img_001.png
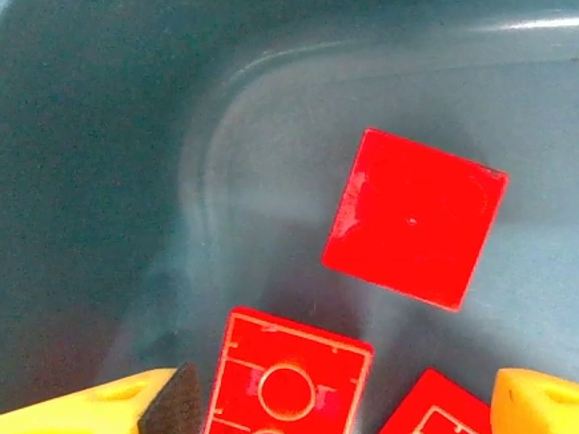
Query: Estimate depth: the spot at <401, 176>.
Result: 10.8cm
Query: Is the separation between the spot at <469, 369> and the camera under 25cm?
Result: Yes
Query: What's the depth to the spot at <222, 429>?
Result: 12.0cm
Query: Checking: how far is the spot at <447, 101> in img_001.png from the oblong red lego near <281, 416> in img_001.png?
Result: 8.1cm
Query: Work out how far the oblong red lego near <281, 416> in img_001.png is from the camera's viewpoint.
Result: 11.7cm
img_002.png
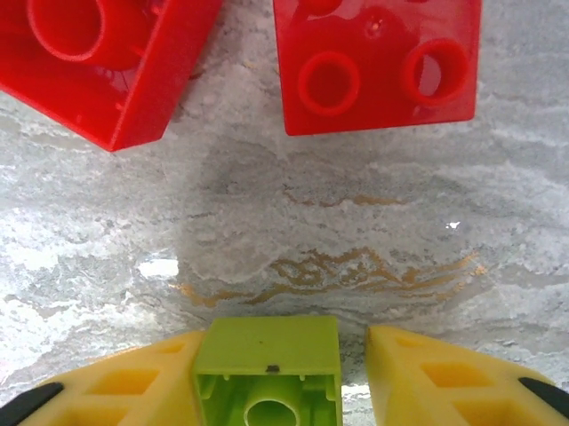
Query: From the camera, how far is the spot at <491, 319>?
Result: 8.8cm
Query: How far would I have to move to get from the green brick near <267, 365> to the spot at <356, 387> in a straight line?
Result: 3.8cm
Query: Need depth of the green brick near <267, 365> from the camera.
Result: 7.5cm
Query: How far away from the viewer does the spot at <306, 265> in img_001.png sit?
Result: 13.3cm
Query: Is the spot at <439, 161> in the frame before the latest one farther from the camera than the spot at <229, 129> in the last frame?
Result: Yes
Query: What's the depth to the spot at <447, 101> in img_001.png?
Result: 12.0cm
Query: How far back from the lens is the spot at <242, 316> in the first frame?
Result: 11.6cm
